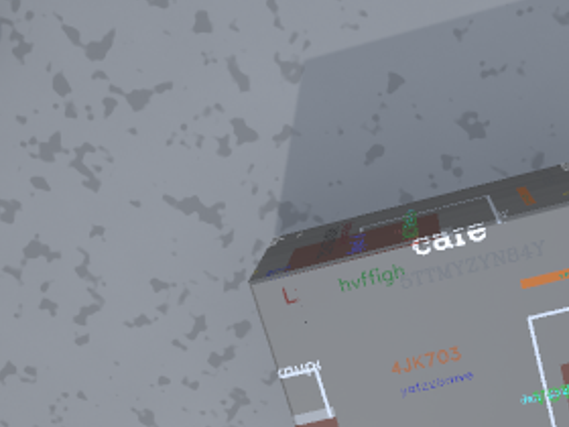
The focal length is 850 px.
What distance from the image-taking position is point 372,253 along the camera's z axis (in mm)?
181

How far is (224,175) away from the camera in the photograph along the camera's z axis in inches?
8.76

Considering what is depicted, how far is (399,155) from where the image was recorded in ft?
0.706

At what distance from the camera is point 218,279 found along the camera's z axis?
0.229m

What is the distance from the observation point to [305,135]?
0.713ft

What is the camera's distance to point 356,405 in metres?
0.190
